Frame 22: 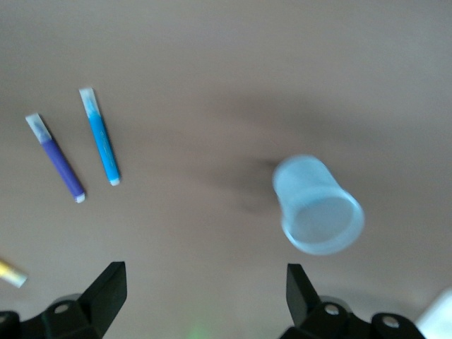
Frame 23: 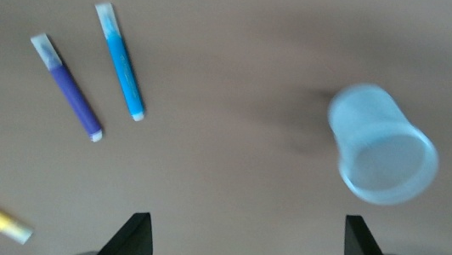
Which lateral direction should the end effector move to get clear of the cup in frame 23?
Left
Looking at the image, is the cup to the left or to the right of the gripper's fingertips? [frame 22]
Right
